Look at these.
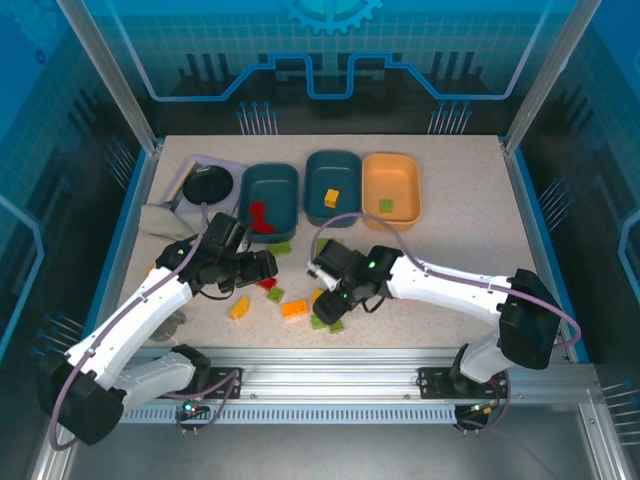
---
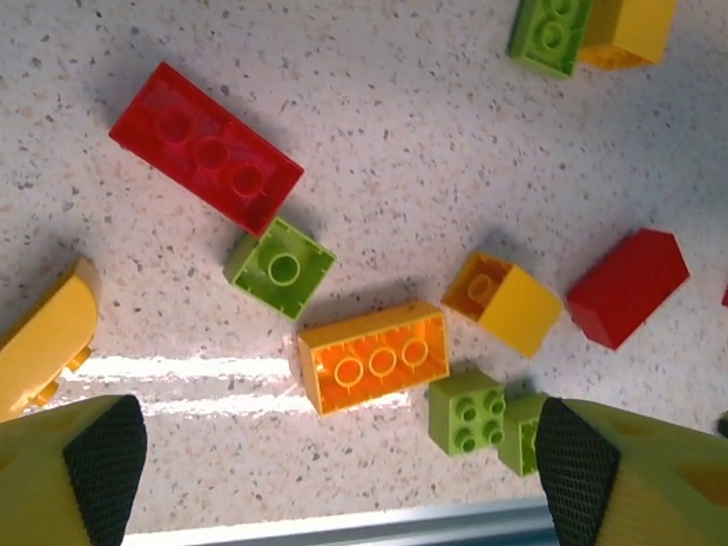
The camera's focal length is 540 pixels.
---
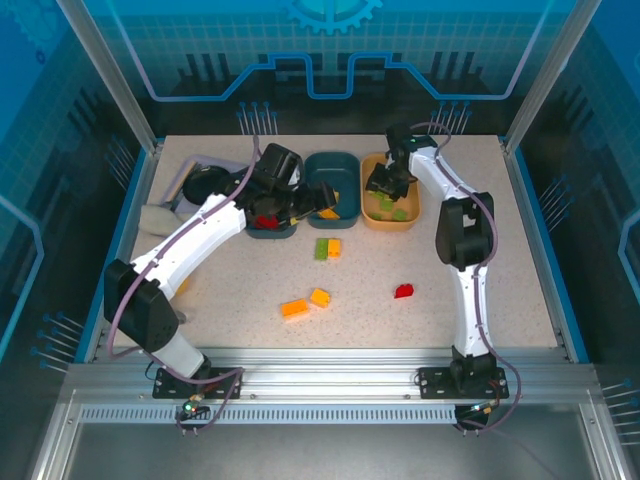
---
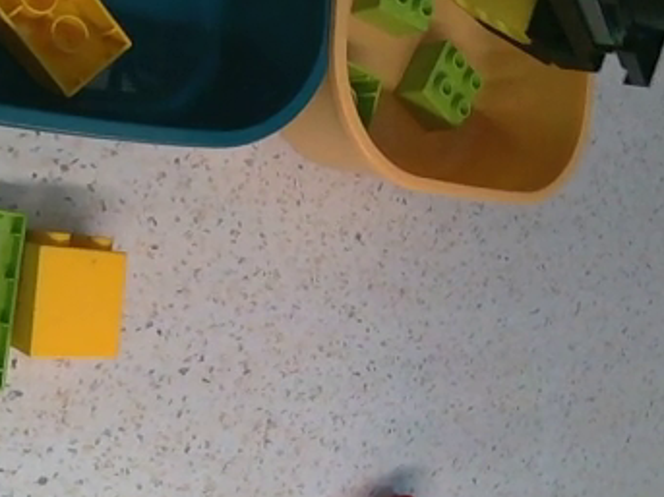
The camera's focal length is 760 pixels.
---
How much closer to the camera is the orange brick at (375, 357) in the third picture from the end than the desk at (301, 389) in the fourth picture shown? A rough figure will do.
0.12m
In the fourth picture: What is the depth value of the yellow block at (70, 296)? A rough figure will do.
0.26m
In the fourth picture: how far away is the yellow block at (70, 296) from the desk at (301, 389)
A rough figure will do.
0.14m
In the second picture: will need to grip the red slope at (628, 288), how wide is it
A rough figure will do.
0.04m
